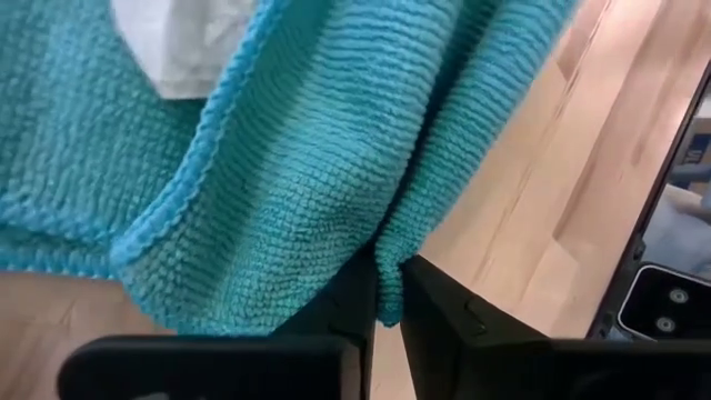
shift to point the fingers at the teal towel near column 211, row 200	1.7 inches left, then 1.1 inches up
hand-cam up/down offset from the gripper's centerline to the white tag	2.5 inches up
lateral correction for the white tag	1.8 inches left
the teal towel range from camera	3.2 inches
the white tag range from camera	2.8 inches
